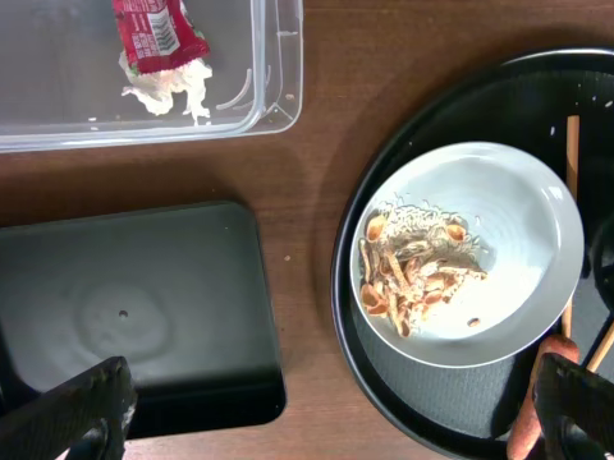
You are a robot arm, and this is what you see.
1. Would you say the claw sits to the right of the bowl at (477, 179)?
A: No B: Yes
A
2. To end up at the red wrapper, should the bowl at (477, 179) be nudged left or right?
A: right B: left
B
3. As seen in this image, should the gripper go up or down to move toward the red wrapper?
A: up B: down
A
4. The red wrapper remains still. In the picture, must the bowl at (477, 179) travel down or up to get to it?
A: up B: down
A
